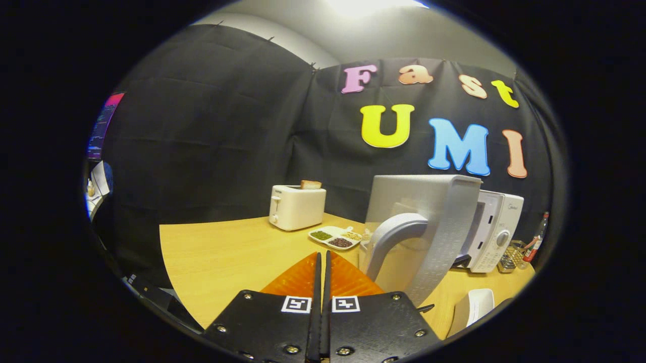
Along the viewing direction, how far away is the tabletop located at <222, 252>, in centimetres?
~29.8 cm.
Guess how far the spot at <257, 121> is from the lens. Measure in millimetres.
~821 mm.
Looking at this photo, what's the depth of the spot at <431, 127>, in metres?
~0.629 m.
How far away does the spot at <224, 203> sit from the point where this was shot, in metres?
~0.759 m.
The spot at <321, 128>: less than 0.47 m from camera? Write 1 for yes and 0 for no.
0
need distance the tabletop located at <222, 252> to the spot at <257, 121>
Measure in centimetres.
~82.3 cm.
